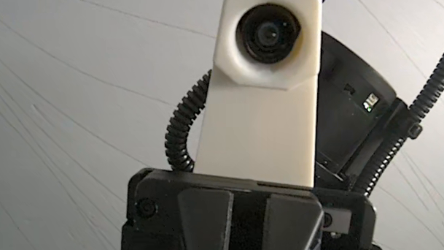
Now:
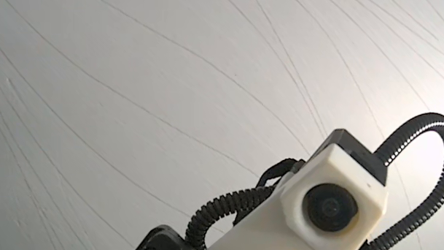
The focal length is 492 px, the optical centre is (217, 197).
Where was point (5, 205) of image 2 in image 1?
[57, 221]
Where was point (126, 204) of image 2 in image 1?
hidden
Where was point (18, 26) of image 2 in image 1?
[31, 53]
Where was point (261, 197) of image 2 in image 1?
moved
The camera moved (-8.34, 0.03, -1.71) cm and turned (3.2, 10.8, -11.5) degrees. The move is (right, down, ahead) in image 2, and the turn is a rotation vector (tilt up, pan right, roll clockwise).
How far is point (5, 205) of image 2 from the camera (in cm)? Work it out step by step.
In image 1: (57, 221)
Lens distortion: small
Without the rotation = (57, 221) rotated by (-3.2, -10.8, 11.5) degrees = (-58, 207)
Parallax in x = -58 - 5 = -63 px
Pixels from centre = -58 - 217 = -275 px
Depth = (focal length × move right - pixels from centre × move ahead) / parallax = (492 × (-8.34) - (-275) × (-1.71)) / (-63) = (-4103.28 - 470.25) / (-63) = -4573.53 / (-63) = 72.6 cm
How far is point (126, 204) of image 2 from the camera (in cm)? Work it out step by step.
In image 1: hidden, so can't triangulate
Depth by eye ≈ 73.1 cm
